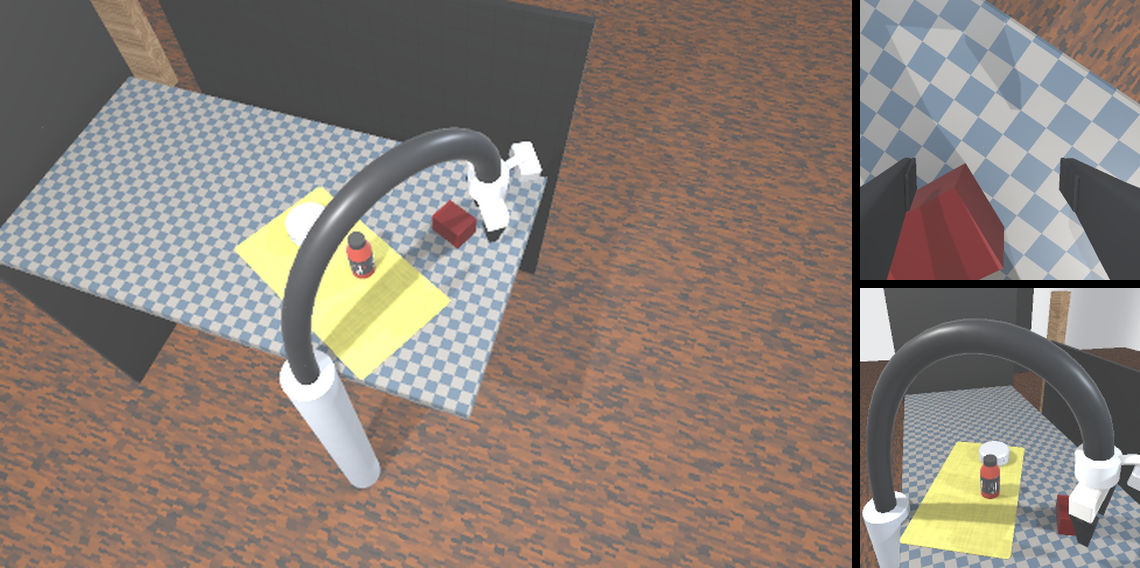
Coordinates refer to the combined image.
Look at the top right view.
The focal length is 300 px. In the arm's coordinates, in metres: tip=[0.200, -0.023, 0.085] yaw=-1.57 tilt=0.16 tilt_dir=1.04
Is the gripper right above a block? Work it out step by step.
Block: pixel (947, 236)
Where the gripper would land: (992, 146)
Error right in the picture ≈ -0.022 m
Error up in the picture ≈ -0.040 m
Picture right, in the arm's axes = (cos(yaw), sin(yaw)) = (cos(-1.57), sin(-1.57)) = (0.001, -1.000)
Picture up, in the arm's axes = (-sin(yaw), cos(yaw)) = (1.000, 0.001)
Move = error right × picture right + error up × picture up = -0.022 × (0.001, -1.000) + (-0.040) × (1.000, 0.001) = (-0.040, 0.022) m
Goal = tip + move = (0.200, -0.023) + (-0.040, 0.022) = (0.160, -0.001) m
Distance to move = √((-0.040)² + 0.022²) = 0.046 m
Lined up (within 0.02 m)? 0.046 ≥ 0.02, so no
